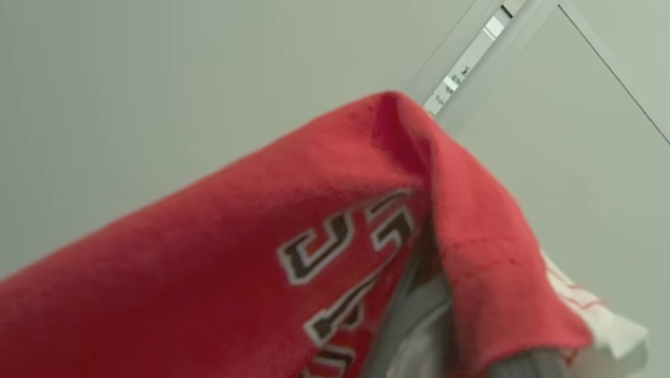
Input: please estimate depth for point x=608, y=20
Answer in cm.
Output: 66.5 cm
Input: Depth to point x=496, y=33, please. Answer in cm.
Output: 65.1 cm
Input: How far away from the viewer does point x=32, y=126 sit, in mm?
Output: 566 mm
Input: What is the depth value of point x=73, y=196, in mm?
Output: 584 mm
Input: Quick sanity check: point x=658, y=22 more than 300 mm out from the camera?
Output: yes
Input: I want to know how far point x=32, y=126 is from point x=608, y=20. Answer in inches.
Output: 27.6 in
